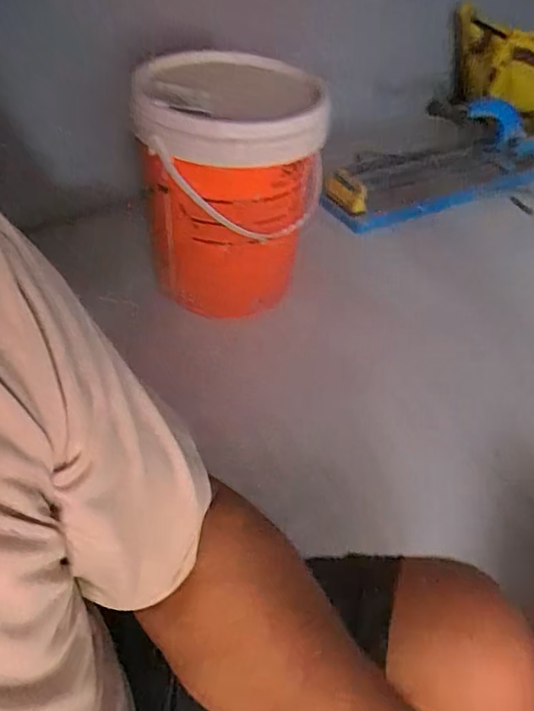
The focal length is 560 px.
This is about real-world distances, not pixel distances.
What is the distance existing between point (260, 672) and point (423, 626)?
7.27 inches

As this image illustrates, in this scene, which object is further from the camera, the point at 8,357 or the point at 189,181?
the point at 189,181

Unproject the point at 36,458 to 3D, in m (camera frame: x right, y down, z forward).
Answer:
(-0.088, 0.039, 0.213)

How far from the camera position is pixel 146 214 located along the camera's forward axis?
3.118 ft

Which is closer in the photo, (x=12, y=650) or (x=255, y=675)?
(x=12, y=650)

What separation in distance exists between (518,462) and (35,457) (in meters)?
1.149

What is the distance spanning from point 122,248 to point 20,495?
881 millimetres

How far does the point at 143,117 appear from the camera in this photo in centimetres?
78.4

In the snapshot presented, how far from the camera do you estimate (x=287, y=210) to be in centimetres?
90.5

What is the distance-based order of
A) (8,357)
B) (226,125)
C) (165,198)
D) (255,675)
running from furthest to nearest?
(165,198)
(226,125)
(255,675)
(8,357)

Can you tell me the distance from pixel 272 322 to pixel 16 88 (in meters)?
0.594

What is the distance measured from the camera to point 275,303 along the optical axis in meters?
1.047

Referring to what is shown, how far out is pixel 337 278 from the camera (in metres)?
1.172

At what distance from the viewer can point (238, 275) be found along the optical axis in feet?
3.173

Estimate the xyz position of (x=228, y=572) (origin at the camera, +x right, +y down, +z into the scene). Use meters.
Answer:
(-0.022, 0.126, 0.322)

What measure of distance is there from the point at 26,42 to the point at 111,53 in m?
0.184

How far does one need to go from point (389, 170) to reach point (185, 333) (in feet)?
2.016

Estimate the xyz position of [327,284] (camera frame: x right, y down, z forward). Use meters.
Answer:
(0.126, -0.149, 1.165)

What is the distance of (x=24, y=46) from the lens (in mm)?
845

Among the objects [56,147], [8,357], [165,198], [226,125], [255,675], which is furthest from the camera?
[56,147]

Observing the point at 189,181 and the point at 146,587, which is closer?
the point at 146,587

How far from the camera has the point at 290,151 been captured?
2.663 feet

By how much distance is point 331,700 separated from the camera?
0.275 meters
